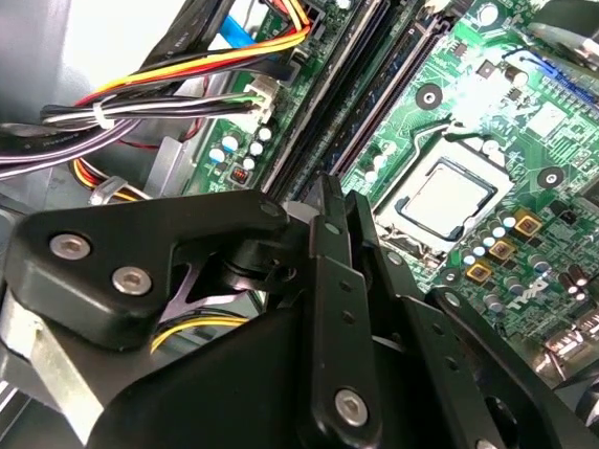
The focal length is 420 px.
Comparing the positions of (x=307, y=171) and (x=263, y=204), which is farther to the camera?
(x=307, y=171)

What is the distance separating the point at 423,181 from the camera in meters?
0.21

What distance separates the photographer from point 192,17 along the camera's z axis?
0.13m

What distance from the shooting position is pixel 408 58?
173 millimetres

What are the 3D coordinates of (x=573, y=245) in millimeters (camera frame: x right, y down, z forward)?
(149, 11, 221)

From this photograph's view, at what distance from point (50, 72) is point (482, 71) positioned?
21.6 centimetres

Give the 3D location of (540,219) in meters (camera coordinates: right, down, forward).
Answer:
(0.127, -0.003, 0.214)

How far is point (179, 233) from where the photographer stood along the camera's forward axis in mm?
90

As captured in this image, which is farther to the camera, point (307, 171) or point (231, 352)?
point (307, 171)

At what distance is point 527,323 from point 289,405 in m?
0.24

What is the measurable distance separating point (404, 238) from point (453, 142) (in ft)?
0.19

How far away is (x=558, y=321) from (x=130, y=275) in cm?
26.3

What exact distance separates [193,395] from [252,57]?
121 millimetres

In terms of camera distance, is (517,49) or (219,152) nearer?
(517,49)

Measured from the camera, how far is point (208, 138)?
0.22 m

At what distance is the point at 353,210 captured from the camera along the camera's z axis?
15.5cm

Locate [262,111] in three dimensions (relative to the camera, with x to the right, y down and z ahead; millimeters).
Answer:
(-16, -49, 180)

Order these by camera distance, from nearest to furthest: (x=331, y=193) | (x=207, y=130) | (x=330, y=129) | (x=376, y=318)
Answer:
(x=376, y=318) → (x=331, y=193) → (x=330, y=129) → (x=207, y=130)

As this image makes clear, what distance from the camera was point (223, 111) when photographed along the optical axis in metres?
0.16

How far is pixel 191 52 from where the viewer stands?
0.14 metres

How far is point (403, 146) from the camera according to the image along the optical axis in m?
0.20

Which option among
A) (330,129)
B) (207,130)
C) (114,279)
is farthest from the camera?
(207,130)

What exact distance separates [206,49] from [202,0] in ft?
0.07
